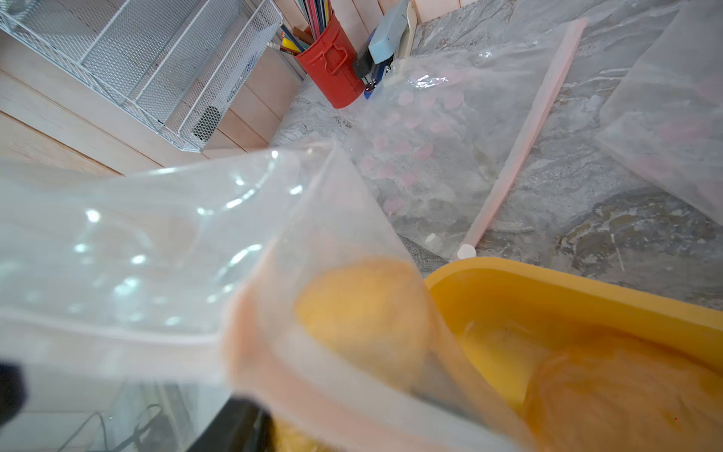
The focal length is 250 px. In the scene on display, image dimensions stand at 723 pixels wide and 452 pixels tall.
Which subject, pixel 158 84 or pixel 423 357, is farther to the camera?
pixel 158 84

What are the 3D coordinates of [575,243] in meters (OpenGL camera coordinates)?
(0.178, -0.015, -0.196)

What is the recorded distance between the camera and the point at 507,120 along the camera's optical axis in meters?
0.28

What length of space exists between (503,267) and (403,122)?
0.909 ft

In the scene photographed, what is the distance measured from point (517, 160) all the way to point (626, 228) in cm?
9.7

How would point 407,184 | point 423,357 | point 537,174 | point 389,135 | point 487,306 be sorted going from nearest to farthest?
point 423,357, point 487,306, point 537,174, point 407,184, point 389,135

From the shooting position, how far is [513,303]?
0.17 m

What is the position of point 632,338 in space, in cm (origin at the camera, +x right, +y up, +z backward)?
(14.4, -5.4, -12.7)

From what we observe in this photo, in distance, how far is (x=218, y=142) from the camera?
0.60 metres

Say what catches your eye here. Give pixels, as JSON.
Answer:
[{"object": "zipper bag", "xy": [117, 242]}]

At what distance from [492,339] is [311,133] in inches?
18.46

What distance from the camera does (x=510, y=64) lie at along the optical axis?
303 millimetres

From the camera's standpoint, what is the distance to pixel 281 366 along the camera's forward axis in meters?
0.07

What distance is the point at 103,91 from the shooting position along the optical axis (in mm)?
424

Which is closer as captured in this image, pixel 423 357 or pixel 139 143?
pixel 423 357

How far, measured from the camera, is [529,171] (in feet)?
0.78

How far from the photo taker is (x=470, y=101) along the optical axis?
1.042 feet
